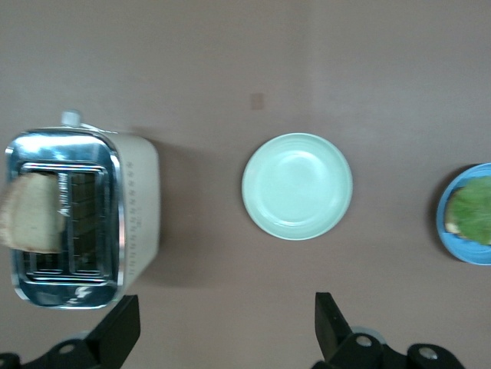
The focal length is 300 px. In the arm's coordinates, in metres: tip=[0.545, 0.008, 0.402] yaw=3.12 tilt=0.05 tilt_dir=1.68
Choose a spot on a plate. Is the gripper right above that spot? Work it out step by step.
Plate: at (297, 180)
Going straight down, the gripper lands at: (241, 192)
Gap right in the image ≈ 0.106 m
Gap up in the image ≈ 0.018 m
Image right, in the arm's axes = (cos(yaw), sin(yaw)) = (cos(3.12), sin(3.12)) = (-1.000, 0.022)
Image up, in the arm's axes = (-sin(yaw), cos(yaw)) = (-0.022, -1.000)
Move = gap right × image right + gap up × image up = 0.106 × (-1.000, 0.022) + 0.018 × (-0.022, -1.000) = (-0.106, -0.016) m
Goal = tip + move = (0.545, 0.008) + (-0.106, -0.016) = (0.439, -0.008) m
Distance to move = √((-0.106)² + (-0.016)²) = 0.107 m
Lined up (within 0.02 m)? 0.107 ≥ 0.02, so no
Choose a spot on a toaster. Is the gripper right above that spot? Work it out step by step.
Toaster: at (104, 169)
Going straight down, the gripper lands at: (241, 192)
Gap right in the image ≈ -0.173 m
Gap up in the image ≈ 0.058 m
Image right, in the arm's axes = (cos(yaw), sin(yaw)) = (cos(3.12), sin(3.12)) = (-1.000, 0.022)
Image up, in the arm's axes = (-sin(yaw), cos(yaw)) = (-0.022, -1.000)
Move = gap right × image right + gap up × image up = -0.173 × (-1.000, 0.022) + 0.058 × (-0.022, -1.000) = (0.172, -0.062) m
Goal = tip + move = (0.545, 0.008) + (0.172, -0.062) = (0.717, -0.054) m
Distance to move = √(0.172² + (-0.062)²) = 0.183 m
Lined up (within 0.02 m)? 0.183 ≥ 0.02, so no
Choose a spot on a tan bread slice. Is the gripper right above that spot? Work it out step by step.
Tan bread slice: at (31, 221)
Going straight down, the gripper lands at: (241, 192)
Gap right in the image ≈ -0.263 m
Gap up in the image ≈ -0.004 m
Image right, in the arm's axes = (cos(yaw), sin(yaw)) = (cos(3.12), sin(3.12)) = (-1.000, 0.022)
Image up, in the arm's axes = (-sin(yaw), cos(yaw)) = (-0.022, -1.000)
Move = gap right × image right + gap up × image up = -0.263 × (-1.000, 0.022) + (-0.004) × (-0.022, -1.000) = (0.263, -0.002) m
Goal = tip + move = (0.545, 0.008) + (0.263, -0.002) = (0.808, 0.006) m
Distance to move = √(0.263² + (-0.002)²) = 0.263 m
Lined up (within 0.02 m)? 0.263 ≥ 0.02, so no
